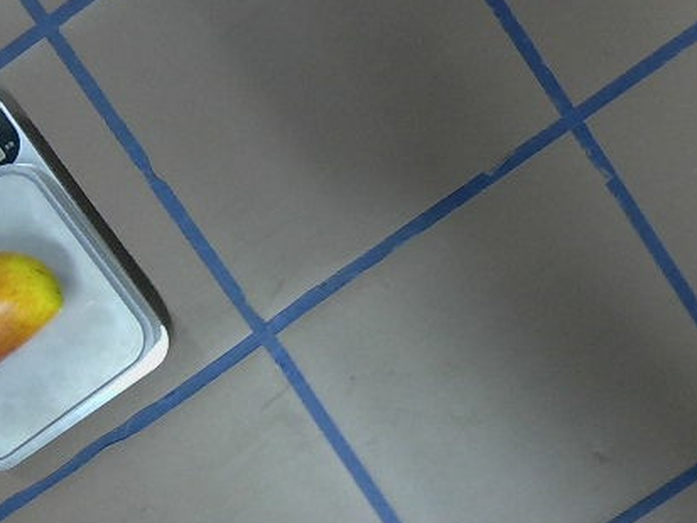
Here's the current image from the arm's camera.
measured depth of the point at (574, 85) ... 49.9 cm
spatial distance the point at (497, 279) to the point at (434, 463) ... 12.8 cm
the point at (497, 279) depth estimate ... 50.6 cm
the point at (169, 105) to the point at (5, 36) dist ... 11.2 cm
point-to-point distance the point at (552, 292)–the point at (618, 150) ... 9.9 cm
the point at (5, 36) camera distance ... 49.9 cm
